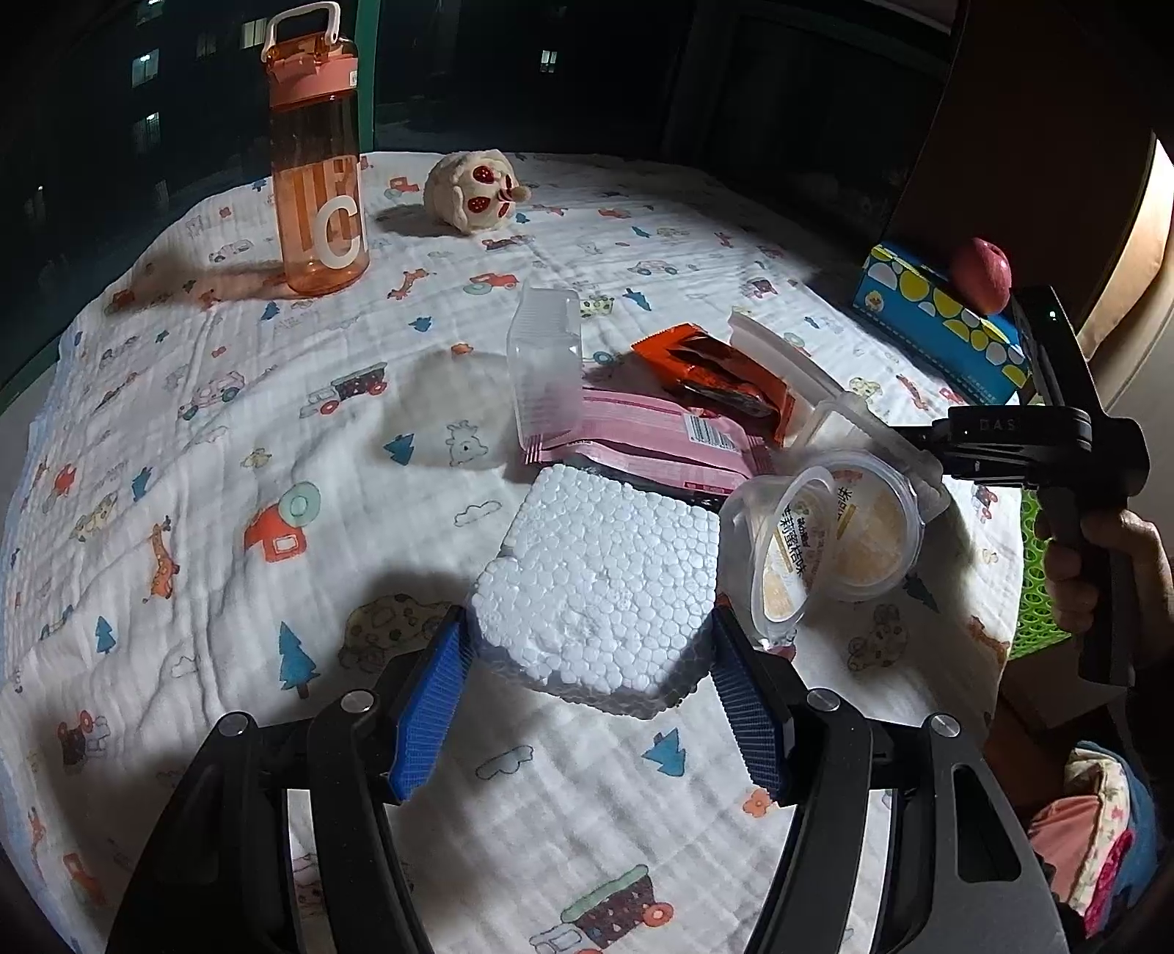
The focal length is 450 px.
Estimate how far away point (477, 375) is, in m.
0.25
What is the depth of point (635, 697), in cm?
10.2
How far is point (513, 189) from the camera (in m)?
0.33
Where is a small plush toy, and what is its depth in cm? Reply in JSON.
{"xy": [470, 190], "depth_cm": 32.6}
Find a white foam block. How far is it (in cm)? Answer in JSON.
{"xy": [593, 604], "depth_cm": 11.5}
